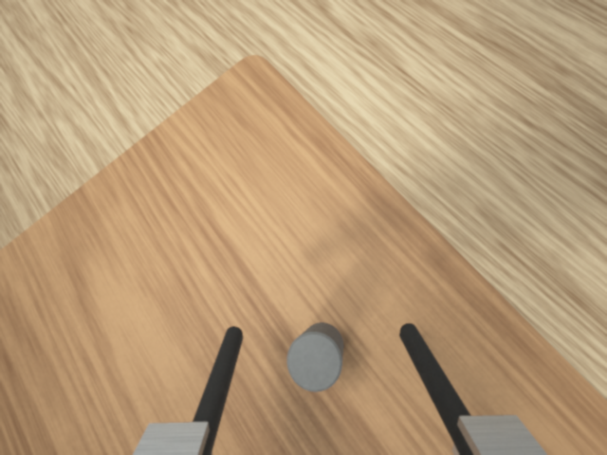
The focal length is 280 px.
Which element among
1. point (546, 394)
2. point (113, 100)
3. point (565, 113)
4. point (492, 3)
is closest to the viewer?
point (546, 394)

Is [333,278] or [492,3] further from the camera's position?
[492,3]

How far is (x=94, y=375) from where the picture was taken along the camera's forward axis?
19.6 centimetres

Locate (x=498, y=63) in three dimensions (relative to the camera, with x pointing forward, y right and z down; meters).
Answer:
(0.204, 0.140, -0.118)

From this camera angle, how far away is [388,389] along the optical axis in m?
0.168

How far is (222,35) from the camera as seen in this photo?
9.80 inches

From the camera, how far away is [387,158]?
0.659 feet

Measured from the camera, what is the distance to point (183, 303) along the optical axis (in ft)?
0.650

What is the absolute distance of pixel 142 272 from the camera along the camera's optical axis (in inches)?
8.19

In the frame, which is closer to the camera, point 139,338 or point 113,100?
point 139,338

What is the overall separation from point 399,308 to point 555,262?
0.096 m

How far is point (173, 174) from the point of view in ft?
0.732

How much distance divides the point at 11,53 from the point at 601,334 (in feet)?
1.737

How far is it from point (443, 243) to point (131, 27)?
33.2 centimetres

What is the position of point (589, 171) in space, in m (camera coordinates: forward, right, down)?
(0.179, 0.180, -0.036)

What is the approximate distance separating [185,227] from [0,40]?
305 millimetres

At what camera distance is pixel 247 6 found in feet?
0.827
